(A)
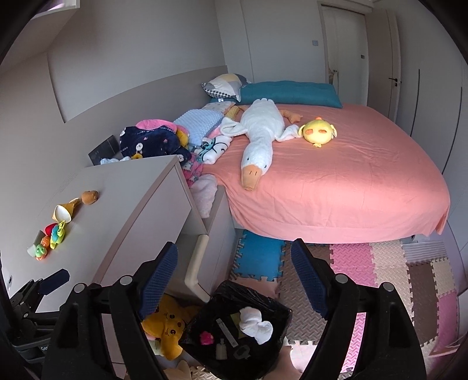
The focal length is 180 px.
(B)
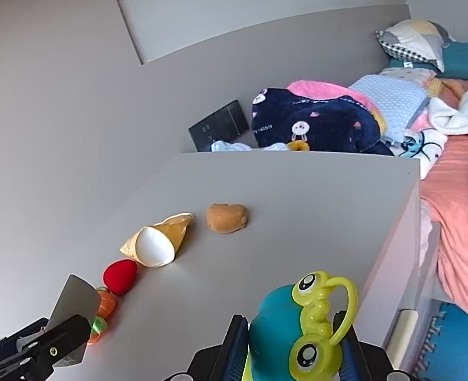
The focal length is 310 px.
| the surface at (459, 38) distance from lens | 190.4cm |
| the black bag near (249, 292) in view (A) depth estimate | 64.0cm |
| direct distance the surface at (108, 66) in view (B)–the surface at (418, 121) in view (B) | 86.2cm |
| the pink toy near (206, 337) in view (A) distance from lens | 56.2cm |
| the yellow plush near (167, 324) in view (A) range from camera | 63.0cm |
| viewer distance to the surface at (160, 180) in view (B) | 58.4cm |
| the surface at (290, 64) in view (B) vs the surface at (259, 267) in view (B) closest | the surface at (259, 267) in view (B) |
